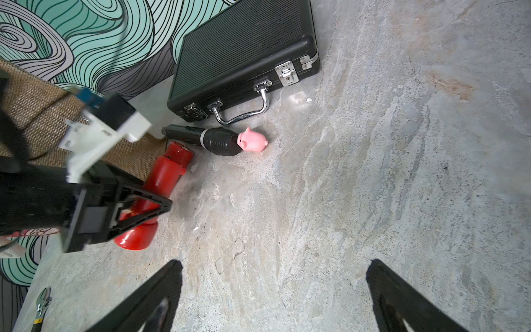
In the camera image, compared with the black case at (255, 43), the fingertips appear lower.
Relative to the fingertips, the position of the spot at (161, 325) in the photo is lower.
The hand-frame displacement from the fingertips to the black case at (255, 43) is 2.8 cm left, 11.8 cm up and 30.5 cm forward.
